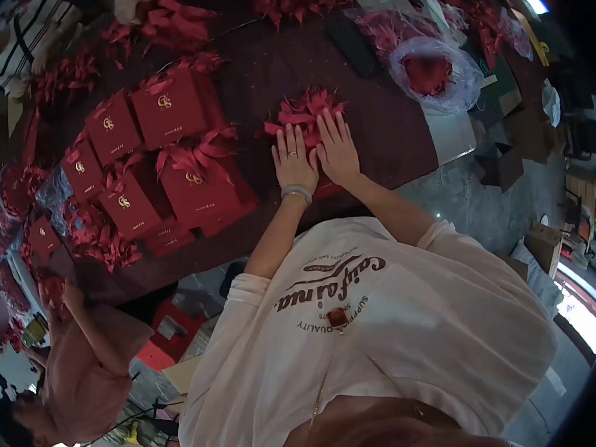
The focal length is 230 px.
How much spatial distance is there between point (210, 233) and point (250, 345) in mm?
353

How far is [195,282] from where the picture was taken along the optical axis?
1419mm

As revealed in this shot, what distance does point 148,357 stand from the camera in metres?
1.05

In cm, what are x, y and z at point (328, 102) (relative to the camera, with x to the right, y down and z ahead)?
(7.5, -27.2, 46.5)

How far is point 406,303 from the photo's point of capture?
0.623 feet

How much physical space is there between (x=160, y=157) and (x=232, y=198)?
0.552ft

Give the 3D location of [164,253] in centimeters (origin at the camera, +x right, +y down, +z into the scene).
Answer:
(-36.2, 8.1, 54.2)

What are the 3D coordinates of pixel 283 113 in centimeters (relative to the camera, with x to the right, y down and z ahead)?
(-2.6, -24.1, 46.1)

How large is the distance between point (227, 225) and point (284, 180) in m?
0.17

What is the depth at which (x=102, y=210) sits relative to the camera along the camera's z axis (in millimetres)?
488

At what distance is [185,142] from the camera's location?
0.41m

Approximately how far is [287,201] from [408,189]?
4.272ft

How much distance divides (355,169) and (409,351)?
1.255 feet

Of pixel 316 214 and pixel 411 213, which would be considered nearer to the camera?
pixel 411 213

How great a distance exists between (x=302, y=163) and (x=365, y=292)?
31.0 centimetres

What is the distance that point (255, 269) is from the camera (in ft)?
1.16

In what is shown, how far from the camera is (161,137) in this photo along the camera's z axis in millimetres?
385

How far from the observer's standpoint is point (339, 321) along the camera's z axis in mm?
222

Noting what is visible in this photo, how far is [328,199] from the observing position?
1.948 ft
